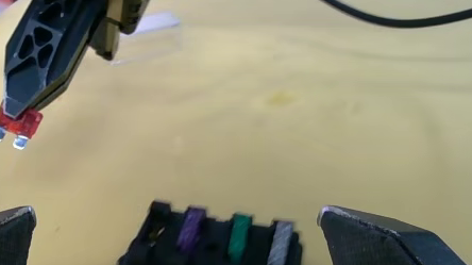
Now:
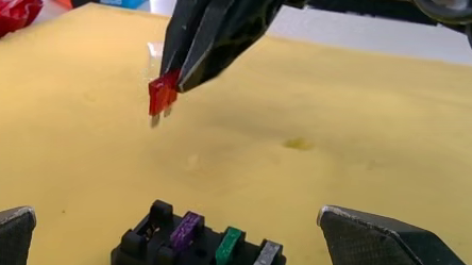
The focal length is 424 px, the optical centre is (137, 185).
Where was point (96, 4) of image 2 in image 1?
out of view
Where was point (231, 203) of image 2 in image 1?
[226, 180]
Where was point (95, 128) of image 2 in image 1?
[67, 128]
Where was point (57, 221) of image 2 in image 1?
[54, 241]
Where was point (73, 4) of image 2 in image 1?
out of view
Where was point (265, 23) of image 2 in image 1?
moved
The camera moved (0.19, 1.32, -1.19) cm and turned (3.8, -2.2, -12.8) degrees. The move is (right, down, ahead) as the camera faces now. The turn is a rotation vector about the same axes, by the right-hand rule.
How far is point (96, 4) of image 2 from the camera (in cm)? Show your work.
Same point in image 1: out of view, so can't triangulate
Depth ≈ 62.8 cm
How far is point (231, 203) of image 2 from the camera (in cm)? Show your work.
Same point in image 1: (226, 180)
Lens distortion: small
Without the rotation = (226, 180) rotated by (-3.8, 2.2, 12.8) degrees = (239, 230)
Shift in y = 230 - 203 = 27 px
Pixels from centre = 230 - 185 = 45 px
Depth = (focal length · move down - pixels from centre · move ahead) / shift = (424 · 1.32 - 45 · (-1.19)) / 27 = (559.68 - (-53.55)) / 27 = 613.23 / 27 = 22.7 cm
